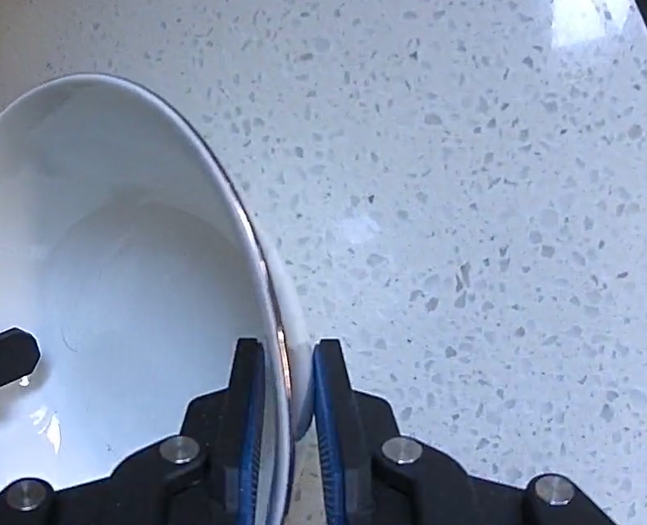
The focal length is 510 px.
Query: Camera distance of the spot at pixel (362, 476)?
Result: 7.4 centimeters.
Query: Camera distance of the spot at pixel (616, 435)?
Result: 12.3 centimeters.
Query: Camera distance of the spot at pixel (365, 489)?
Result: 7.2 centimeters.
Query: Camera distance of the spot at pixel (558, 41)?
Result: 12.9 centimeters.
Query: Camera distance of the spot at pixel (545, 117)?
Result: 13.1 centimeters.
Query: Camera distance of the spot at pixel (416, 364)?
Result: 14.5 centimeters.
